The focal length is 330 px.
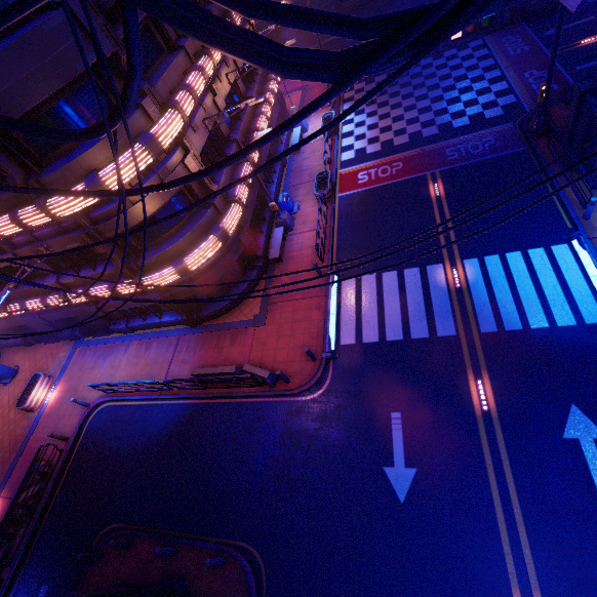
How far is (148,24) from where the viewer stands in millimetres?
13757

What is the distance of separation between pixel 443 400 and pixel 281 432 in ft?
21.5

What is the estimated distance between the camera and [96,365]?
20.4 meters

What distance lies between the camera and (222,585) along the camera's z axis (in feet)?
37.5

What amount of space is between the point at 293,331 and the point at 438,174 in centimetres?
1233

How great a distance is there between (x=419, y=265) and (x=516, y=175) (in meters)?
7.08

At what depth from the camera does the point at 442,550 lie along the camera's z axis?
9.95 metres

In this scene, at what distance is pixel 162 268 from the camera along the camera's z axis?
49.7ft

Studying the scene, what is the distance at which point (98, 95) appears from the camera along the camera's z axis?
8.34 ft

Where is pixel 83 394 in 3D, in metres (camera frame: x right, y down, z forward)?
(-12.65, 5.62, 19.41)

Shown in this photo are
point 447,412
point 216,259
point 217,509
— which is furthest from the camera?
point 216,259

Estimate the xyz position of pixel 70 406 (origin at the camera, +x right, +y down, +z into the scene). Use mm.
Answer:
(-13329, 6298, 19260)

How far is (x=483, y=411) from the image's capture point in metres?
11.5

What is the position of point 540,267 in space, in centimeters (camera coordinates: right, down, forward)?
(1002, -131, 1359)

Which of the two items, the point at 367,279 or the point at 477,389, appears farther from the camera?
the point at 367,279

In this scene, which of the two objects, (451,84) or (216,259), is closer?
(216,259)

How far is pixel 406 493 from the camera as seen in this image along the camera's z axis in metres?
11.0

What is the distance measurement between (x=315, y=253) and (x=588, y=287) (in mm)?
12006

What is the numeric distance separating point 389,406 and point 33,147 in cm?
1582

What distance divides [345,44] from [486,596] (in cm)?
4402

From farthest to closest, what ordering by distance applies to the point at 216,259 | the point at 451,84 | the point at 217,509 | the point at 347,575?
the point at 451,84 > the point at 216,259 > the point at 217,509 > the point at 347,575

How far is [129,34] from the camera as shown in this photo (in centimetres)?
246

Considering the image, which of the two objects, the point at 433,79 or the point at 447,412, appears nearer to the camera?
the point at 447,412
